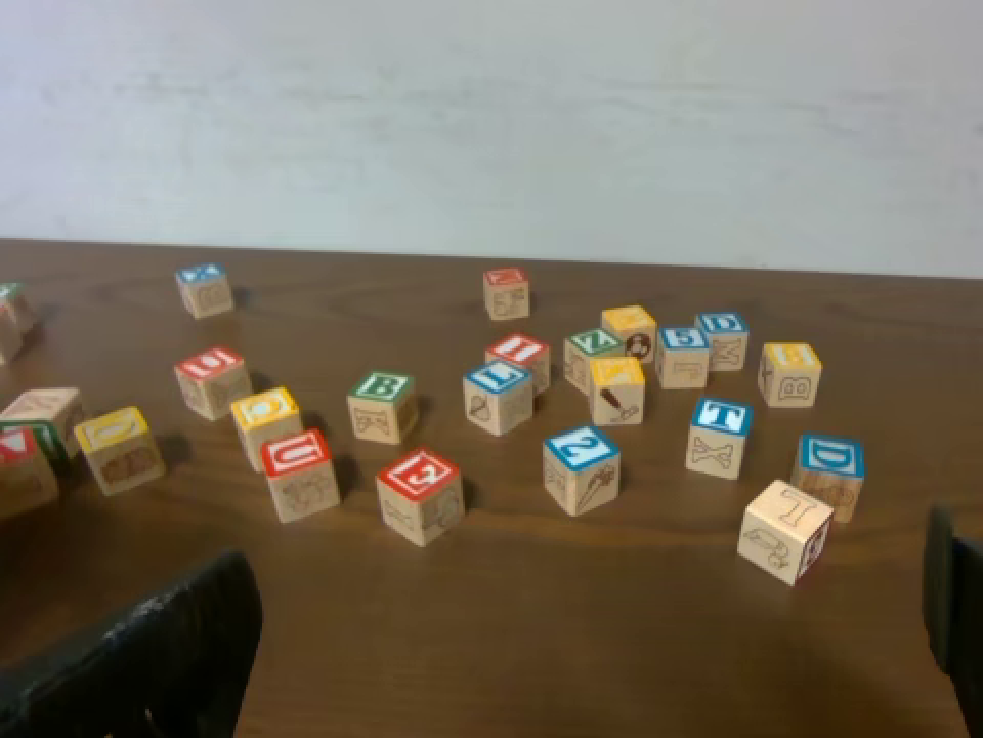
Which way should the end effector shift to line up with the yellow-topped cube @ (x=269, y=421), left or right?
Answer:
Left for the yellow-topped cube @ (x=269, y=421).
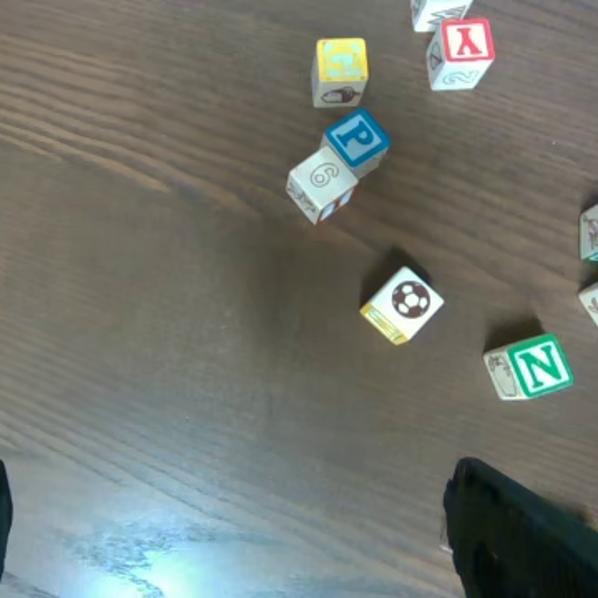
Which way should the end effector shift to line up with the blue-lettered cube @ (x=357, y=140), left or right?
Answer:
Right for the blue-lettered cube @ (x=357, y=140).
